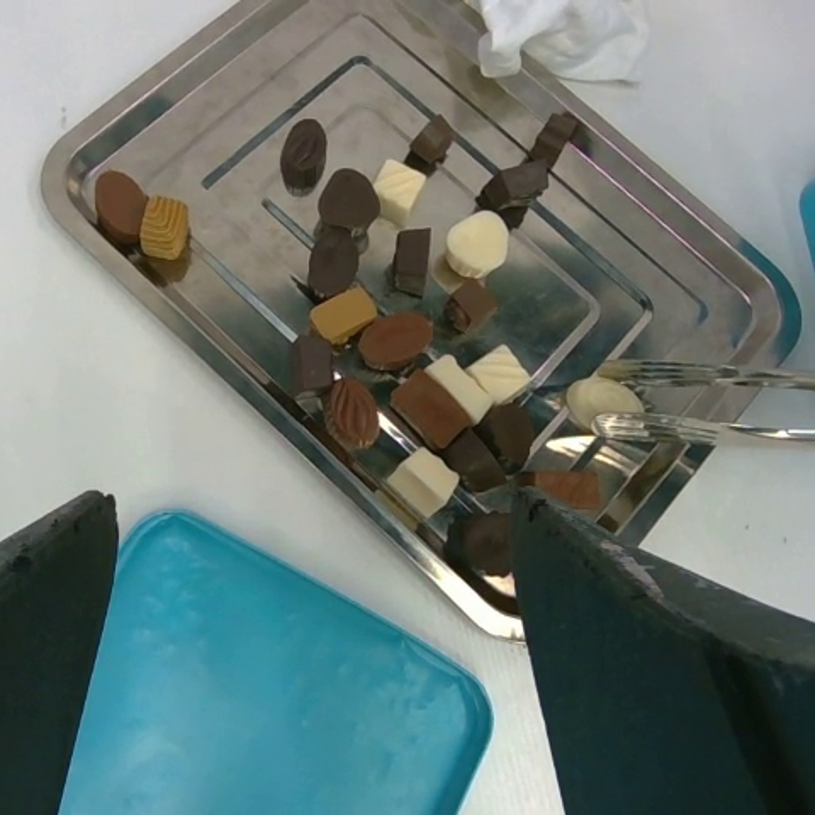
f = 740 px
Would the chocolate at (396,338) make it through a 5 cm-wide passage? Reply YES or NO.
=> YES
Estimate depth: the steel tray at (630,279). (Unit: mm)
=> Somewhere near 397 mm.
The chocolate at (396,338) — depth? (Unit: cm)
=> 35.7 cm or so.
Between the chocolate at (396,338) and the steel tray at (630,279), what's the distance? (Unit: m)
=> roughly 0.142 m
